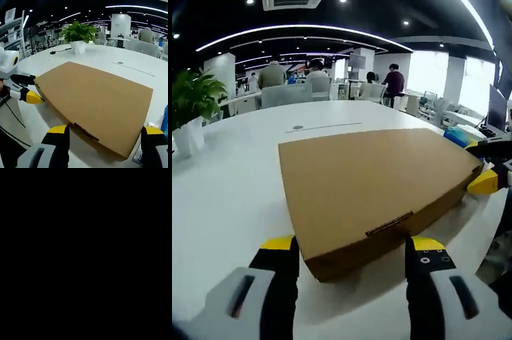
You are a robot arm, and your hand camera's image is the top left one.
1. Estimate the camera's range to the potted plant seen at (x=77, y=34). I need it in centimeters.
66.8 cm
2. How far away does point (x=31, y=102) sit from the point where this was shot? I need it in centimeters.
17.8 cm
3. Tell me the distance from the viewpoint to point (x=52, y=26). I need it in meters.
5.428 m
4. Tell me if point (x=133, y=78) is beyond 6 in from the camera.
yes
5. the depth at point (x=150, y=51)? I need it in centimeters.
87.4 cm
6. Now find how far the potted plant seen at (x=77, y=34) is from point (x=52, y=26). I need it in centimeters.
687.5 cm
